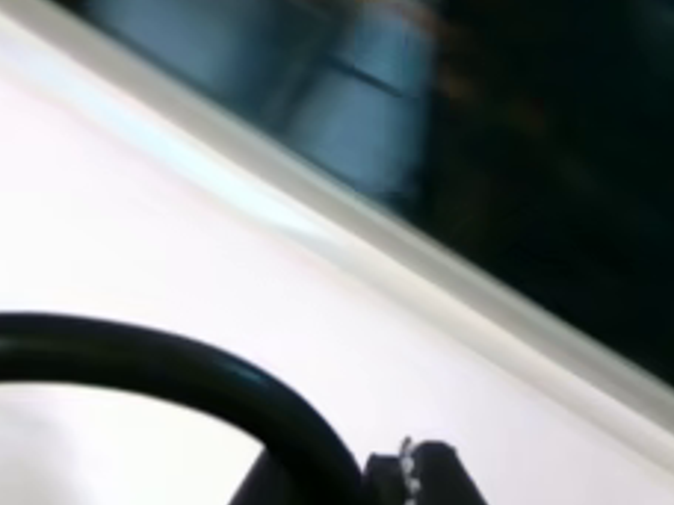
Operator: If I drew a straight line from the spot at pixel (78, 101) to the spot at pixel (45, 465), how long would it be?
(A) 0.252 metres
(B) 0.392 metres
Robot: A
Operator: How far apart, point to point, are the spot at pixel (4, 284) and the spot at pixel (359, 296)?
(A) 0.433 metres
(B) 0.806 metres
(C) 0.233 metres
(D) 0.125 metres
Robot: C
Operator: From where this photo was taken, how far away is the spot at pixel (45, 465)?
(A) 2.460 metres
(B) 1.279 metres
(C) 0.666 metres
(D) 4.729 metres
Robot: C
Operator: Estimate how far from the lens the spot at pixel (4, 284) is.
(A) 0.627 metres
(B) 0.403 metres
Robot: A
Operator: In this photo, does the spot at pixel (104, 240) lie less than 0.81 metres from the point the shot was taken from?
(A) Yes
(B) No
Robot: A
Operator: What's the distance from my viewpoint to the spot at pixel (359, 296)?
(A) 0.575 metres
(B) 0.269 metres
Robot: A
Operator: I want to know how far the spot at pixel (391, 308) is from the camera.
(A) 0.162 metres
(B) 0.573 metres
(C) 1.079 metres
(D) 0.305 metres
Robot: B
